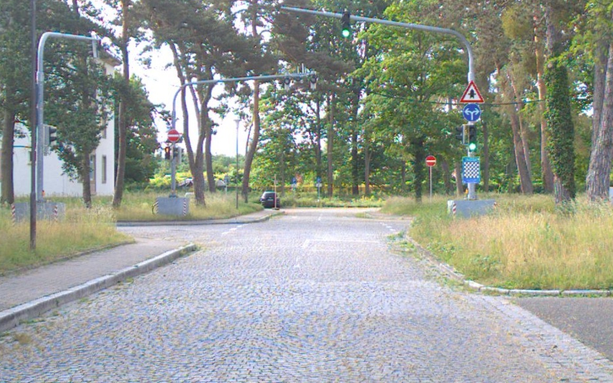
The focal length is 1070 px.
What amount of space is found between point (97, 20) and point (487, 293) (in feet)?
122

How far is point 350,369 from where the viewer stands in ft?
29.5

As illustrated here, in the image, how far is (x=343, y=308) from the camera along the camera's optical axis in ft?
44.0

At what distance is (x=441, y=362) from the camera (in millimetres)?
9476

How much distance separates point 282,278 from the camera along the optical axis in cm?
1811

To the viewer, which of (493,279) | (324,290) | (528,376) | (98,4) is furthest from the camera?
(98,4)

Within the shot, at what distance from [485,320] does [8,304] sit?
602 cm

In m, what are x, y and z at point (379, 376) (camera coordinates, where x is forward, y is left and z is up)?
(8.78, -0.60, -1.45)

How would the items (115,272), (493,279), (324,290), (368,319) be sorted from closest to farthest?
(368,319) < (324,290) < (493,279) < (115,272)

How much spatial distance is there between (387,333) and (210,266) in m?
11.2

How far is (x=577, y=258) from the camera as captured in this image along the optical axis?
17249 mm

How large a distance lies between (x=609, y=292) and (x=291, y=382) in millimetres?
8851

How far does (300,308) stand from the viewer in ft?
44.1

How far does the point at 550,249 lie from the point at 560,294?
4.51 metres

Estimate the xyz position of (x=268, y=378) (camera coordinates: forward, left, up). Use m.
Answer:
(8.52, 0.30, -1.42)

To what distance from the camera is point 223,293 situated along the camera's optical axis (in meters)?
15.8

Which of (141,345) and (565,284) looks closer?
(141,345)

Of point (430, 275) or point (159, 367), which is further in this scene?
point (430, 275)

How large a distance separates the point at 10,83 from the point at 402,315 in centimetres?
3944

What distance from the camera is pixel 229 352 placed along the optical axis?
32.4ft

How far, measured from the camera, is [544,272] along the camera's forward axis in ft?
55.6

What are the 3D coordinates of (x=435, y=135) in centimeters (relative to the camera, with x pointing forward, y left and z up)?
(6590, -803, 333)
